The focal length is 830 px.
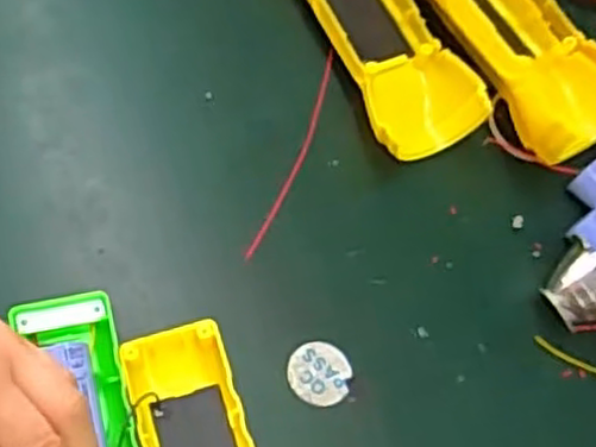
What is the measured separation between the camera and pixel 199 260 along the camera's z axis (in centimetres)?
37.2

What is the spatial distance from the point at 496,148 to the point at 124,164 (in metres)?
0.172

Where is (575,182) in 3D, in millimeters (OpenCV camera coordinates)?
(121, -17, 407)

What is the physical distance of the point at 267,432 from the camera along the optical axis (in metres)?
0.352

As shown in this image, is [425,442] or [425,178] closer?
[425,442]

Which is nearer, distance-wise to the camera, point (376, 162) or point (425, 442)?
point (425, 442)

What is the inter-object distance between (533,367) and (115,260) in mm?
188

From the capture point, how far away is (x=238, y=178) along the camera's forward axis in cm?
38.9

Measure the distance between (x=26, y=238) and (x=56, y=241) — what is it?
0.013 meters

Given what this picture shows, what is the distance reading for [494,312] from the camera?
389 mm

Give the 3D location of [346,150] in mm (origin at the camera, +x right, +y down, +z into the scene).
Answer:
(21, -33, 405)

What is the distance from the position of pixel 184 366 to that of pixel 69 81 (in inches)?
5.92

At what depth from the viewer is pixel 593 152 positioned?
41.7cm

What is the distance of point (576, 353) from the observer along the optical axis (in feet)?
1.269

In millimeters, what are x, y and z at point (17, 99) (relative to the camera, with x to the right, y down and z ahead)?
(-132, -59, 383)

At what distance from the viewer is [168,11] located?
418mm

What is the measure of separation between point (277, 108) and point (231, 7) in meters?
0.060

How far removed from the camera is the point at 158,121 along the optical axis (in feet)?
1.292

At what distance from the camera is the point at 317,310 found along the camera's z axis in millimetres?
373
